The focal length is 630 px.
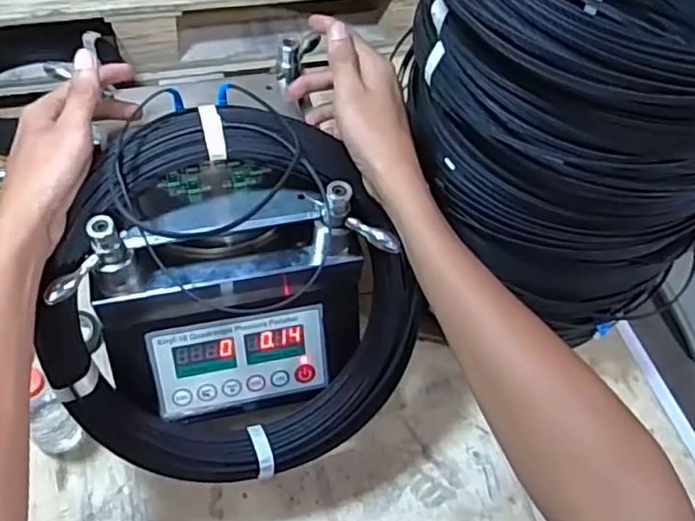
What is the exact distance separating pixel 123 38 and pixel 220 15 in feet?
0.706

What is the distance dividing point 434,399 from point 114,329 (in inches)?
14.40

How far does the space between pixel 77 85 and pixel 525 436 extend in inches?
14.94

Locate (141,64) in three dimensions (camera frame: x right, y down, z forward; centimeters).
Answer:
(-33.5, -31.9, 100.7)

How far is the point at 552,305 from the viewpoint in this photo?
63.7 cm

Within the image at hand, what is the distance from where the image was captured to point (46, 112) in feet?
1.445

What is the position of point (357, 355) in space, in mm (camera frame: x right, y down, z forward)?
(8, 84, 566)

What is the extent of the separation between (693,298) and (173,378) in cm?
161.8

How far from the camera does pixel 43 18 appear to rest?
0.909 m

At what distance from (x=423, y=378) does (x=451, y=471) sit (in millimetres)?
104

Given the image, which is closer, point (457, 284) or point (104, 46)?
point (457, 284)

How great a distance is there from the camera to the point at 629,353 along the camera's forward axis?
2.569ft

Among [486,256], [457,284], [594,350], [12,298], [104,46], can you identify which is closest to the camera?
[12,298]

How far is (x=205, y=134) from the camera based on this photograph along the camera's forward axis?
456mm

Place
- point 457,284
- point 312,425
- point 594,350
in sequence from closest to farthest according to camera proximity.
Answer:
1. point 457,284
2. point 312,425
3. point 594,350

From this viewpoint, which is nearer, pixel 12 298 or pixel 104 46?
pixel 12 298

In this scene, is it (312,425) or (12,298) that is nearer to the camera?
(12,298)

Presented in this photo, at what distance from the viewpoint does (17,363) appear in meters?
0.360

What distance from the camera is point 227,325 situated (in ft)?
1.773

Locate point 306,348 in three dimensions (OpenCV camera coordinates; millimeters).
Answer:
(-37, 80, 572)

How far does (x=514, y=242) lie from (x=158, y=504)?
1.403ft

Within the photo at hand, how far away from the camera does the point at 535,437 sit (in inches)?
15.04

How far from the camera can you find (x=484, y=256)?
2.010 ft
